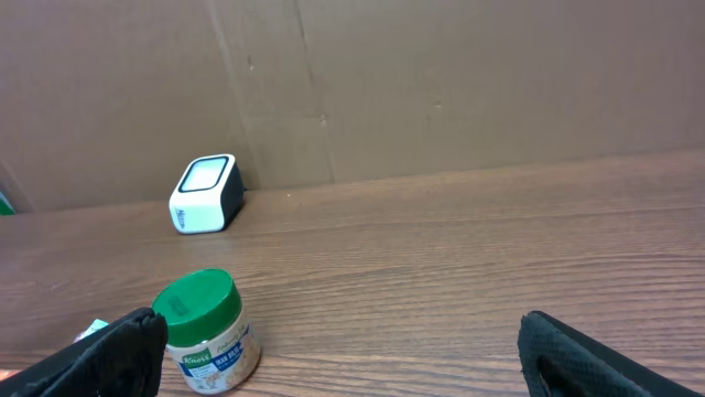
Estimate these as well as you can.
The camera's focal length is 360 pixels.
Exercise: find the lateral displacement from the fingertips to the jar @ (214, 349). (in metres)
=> 0.105 m left
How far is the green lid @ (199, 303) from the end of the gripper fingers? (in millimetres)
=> about 223 mm
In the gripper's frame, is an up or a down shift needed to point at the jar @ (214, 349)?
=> down
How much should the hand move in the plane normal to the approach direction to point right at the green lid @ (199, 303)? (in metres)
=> 0.118 m left, then 0.120 m down
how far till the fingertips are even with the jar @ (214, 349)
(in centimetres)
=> about 12.9 cm
